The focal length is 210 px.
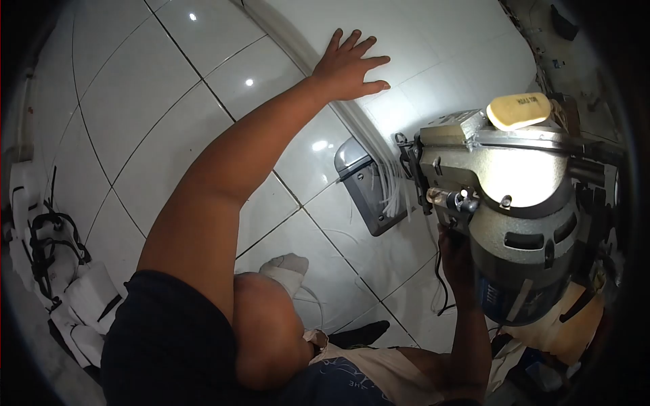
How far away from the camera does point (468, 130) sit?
0.16 m

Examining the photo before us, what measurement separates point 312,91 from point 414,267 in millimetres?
584

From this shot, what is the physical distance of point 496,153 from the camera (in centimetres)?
13.4

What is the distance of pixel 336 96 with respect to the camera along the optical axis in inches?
11.39

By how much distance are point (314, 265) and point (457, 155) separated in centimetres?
42.8

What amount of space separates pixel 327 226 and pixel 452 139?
0.36 metres

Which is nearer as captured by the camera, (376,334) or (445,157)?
(445,157)

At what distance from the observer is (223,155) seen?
206mm

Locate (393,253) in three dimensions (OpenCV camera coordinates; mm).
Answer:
(232, 140, 553)

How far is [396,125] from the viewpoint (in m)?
0.34

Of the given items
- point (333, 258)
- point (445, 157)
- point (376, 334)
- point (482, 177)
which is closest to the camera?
point (482, 177)

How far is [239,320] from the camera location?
0.14m

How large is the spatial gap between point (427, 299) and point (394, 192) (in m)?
0.50

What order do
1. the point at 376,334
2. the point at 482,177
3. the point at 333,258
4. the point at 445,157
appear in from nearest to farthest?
the point at 482,177 → the point at 445,157 → the point at 333,258 → the point at 376,334

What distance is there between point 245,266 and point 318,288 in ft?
0.68

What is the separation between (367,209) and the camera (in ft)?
1.67

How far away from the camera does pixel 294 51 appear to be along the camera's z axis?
1.192 feet

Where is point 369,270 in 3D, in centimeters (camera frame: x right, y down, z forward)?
(15.9, 18.3, 54.9)

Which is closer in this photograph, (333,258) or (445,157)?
(445,157)

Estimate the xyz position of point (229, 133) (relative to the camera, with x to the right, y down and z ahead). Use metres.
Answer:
(-0.099, -0.085, 0.223)

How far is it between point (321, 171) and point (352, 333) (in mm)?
548

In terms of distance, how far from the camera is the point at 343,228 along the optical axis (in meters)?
0.51
